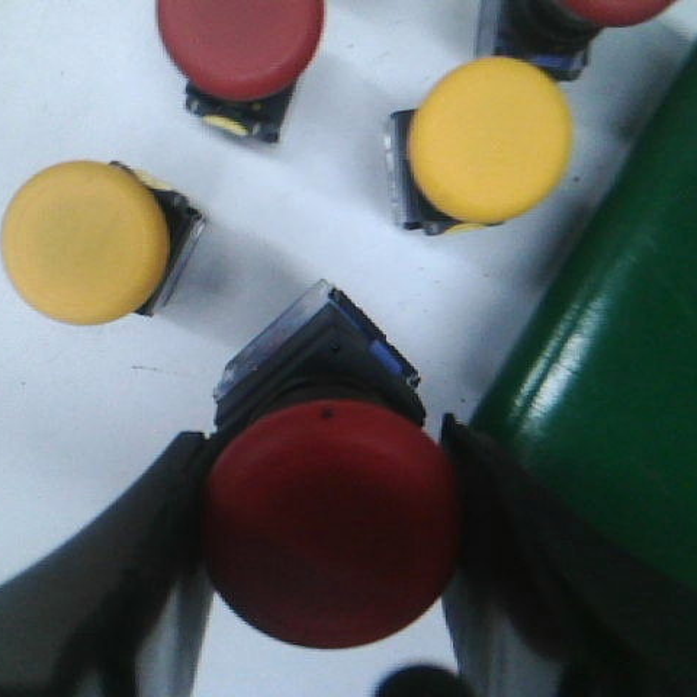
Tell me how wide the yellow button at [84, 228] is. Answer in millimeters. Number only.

37

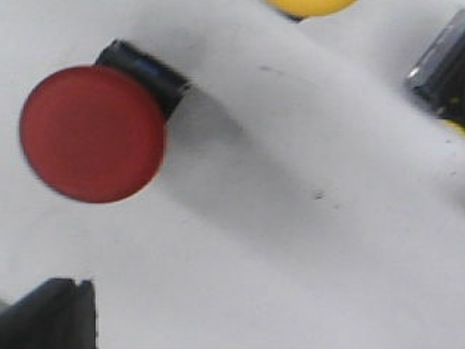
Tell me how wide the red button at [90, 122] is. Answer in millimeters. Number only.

37

